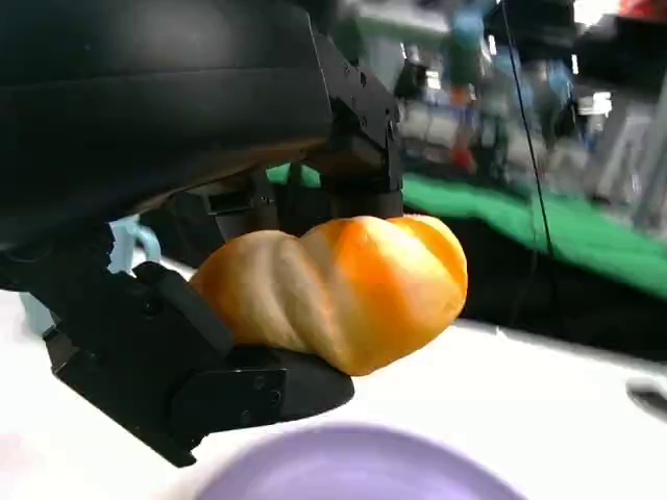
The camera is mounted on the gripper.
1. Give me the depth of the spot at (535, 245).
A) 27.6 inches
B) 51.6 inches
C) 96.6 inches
A
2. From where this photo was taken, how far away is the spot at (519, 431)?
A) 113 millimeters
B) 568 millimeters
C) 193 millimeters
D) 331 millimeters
D
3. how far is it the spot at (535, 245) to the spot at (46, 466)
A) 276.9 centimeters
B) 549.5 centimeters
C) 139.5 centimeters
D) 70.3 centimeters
D
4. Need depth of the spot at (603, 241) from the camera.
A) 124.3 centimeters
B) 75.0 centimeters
B
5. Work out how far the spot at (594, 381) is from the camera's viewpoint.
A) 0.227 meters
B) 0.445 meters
B
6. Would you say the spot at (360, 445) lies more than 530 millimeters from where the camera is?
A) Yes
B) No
B
